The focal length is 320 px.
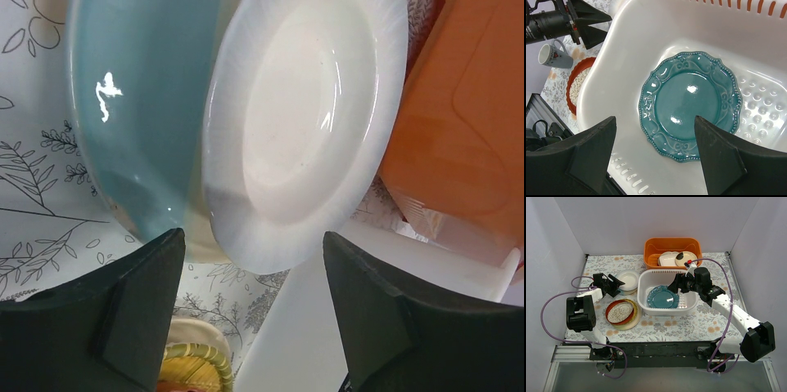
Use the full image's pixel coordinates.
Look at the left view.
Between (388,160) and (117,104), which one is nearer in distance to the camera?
(117,104)

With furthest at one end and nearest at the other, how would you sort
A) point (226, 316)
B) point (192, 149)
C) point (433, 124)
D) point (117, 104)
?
point (433, 124) → point (226, 316) → point (192, 149) → point (117, 104)

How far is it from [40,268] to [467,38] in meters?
0.353

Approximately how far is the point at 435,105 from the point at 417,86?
2.9 centimetres

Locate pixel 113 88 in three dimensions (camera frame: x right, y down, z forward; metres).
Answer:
(-0.056, -0.044, 0.125)

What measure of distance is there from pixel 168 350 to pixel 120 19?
155 mm

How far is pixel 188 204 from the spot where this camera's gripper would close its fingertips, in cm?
4.5

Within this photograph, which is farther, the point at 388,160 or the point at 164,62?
the point at 388,160

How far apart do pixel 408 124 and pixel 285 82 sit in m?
0.159

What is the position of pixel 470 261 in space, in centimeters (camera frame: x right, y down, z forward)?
(15.8, 4.5, 23.2)

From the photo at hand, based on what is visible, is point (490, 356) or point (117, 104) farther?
point (117, 104)

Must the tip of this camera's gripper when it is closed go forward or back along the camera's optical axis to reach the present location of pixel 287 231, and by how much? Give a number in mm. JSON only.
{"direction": "forward", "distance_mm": 54}

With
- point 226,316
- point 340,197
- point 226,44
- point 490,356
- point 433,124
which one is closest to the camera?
point 490,356

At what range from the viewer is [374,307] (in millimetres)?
86

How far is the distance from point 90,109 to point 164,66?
36 millimetres

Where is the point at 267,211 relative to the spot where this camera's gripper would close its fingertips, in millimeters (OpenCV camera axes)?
(8, -11, 46)

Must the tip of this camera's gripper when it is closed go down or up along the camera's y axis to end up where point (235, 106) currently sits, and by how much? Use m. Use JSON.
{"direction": "up", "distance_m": 0.053}

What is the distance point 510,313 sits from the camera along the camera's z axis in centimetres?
4.2

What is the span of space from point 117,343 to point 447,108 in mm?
296

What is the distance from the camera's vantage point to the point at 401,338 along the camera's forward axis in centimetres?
7.0

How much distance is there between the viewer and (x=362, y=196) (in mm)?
241

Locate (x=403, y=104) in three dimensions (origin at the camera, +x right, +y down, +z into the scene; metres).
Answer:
(0.137, -0.088, 0.296)

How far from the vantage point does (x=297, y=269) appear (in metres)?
0.288

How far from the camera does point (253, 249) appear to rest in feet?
0.557

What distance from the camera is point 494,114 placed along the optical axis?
245 millimetres

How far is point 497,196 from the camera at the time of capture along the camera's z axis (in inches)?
9.65

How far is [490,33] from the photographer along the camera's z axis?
10.42 inches
